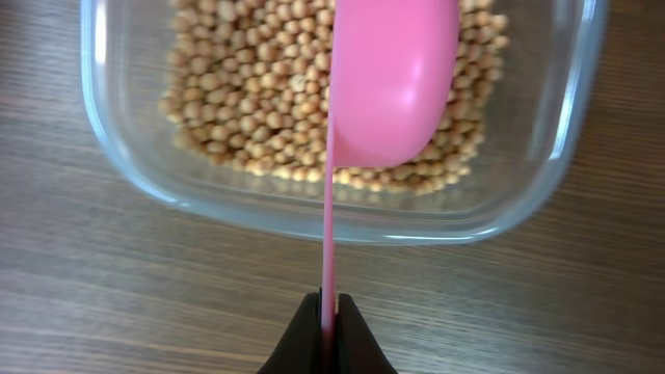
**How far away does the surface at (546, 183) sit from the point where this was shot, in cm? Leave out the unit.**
11.5

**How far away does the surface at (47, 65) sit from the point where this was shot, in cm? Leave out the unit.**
16.8

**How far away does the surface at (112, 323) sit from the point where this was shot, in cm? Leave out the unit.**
19.1

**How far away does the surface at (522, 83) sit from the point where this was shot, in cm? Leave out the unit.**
13.0

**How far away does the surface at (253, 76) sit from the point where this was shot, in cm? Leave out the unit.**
15.1

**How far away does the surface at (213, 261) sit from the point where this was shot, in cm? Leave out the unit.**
18.8

